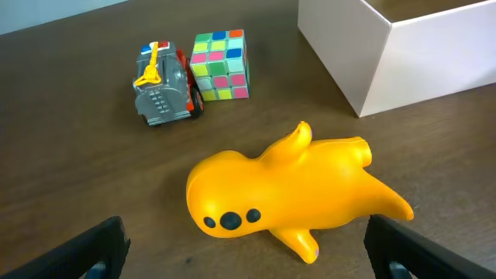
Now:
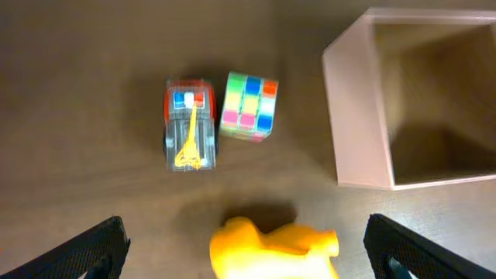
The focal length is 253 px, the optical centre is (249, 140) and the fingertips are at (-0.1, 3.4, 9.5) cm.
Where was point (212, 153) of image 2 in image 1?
[182, 85]
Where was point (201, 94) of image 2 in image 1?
[165, 43]
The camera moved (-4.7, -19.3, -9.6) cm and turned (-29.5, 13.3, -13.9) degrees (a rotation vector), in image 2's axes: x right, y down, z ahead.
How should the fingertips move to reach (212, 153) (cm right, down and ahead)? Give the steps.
Same point in image 1: (182, 85)
Lens distortion: small
Without the rotation = (182, 85) rotated by (29.5, -13.3, 13.9) degrees = (119, -138)
Shift in y = -138 - 153 = -291 px
Pixels from centre = -138 - 140 = -278 px
Depth = (focal length × move down - pixels from centre × move ahead) / shift = (253 × (-19.3) - (-278) × (-9.6)) / (-291) = (-4882.9 - 2668.8) / (-291) = -7551.7 / (-291) = 26.0 cm
Right of the camera = (x - centre x) × depth / focal length = (212 - 249) × 26.0 / 253 = -3.8 cm
Down from the camera = (y - centre y) × depth / focal length = (153 - 140) × 26.0 / 253 = 1.3 cm
From the fingertips = (right, down, depth) - fingertips = (-3.8, 1.3, 26.0) - (-0.1, 3.4, 9.5) = (-3.7, -2.1, 16.5) cm
Between the fingers? no
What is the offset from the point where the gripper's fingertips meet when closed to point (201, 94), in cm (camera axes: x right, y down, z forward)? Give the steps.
Same point in image 1: (165, 43)
Lens distortion: small
Without the rotation = (165, 43) rotated by (29.5, -13.3, 13.9) degrees = (91, -249)
Shift in y = -249 - 94 = -343 px
Pixels from centre = -249 - 140 = -389 px
Depth = (focal length × move down - pixels from centre × move ahead) / shift = (253 × (-19.3) - (-389) × (-9.6)) / (-343) = (-4882.9 - 3734.4) / (-343) = -8617.3 / (-343) = 25.1 cm
Right of the camera = (x - centre x) × depth / focal length = (201 - 249) × 25.1 / 253 = -4.8 cm
Down from the camera = (y - centre y) × depth / focal length = (94 - 140) × 25.1 / 253 = -4.6 cm
From the fingertips = (right, down, depth) - fingertips = (-4.8, -4.6, 25.1) - (-0.1, 3.4, 9.5) = (-4.7, -8.0, 15.6) cm
Between the fingers? no
